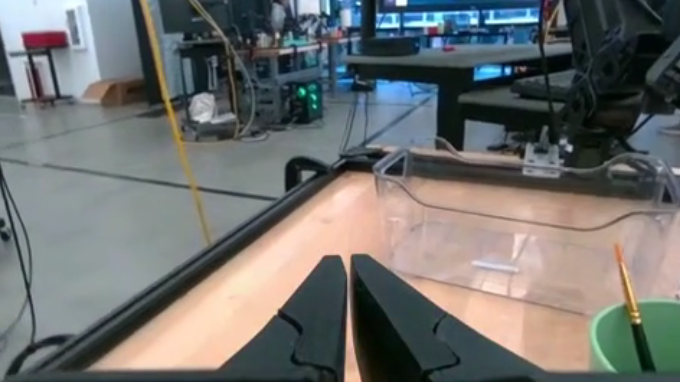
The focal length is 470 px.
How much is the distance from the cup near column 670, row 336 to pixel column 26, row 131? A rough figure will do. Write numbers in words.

Six hundred fourteen centimetres.

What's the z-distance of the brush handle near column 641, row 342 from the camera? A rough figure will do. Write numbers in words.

Twenty centimetres.

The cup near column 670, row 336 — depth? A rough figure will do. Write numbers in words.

Twenty-two centimetres.

